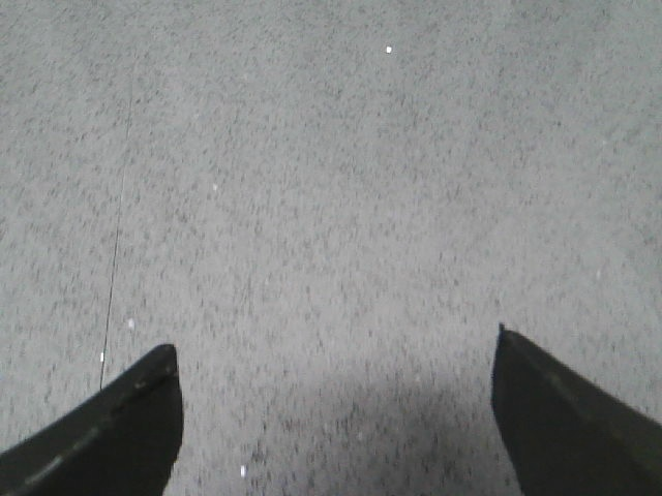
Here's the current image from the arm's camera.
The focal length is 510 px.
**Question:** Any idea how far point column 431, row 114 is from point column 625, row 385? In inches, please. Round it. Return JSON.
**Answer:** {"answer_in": 9}

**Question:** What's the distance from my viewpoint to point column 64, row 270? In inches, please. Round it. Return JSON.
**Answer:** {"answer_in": 13}

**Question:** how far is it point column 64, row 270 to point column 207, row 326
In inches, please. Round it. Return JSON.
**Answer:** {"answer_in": 4}

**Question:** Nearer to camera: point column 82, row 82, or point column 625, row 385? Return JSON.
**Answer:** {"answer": "point column 625, row 385"}

